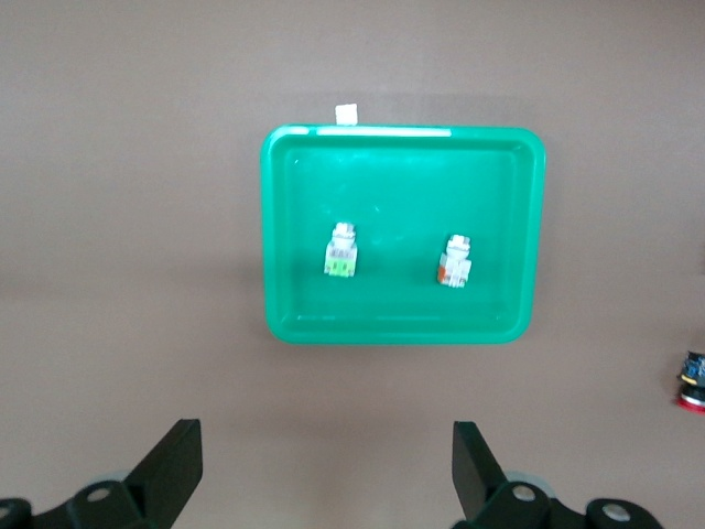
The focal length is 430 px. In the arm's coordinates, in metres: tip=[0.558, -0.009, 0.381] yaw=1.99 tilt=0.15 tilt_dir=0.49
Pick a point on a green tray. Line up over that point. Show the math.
Green tray: at (412, 186)
Going straight down, the gripper lands at: (343, 251)
Gap right in the picture ≈ 0.086 m
Gap up in the picture ≈ 0.073 m
Picture right, in the arm's axes = (cos(yaw), sin(yaw)) = (cos(1.99), sin(1.99)) = (-0.407, 0.913)
Picture up, in the arm's axes = (-sin(yaw), cos(yaw)) = (-0.913, -0.407)
Move = gap right × picture right + gap up × picture up = 0.086 × (-0.407, 0.913) + 0.073 × (-0.913, -0.407) = (-0.102, 0.049) m
Goal = tip + move = (0.558, -0.009) + (-0.102, 0.049) = (0.456, 0.040) m
Distance to move = √((-0.102)² + 0.049²) = 0.113 m
Lined up before moving (within 0.02 m)? 0.113 ≥ 0.02, so no
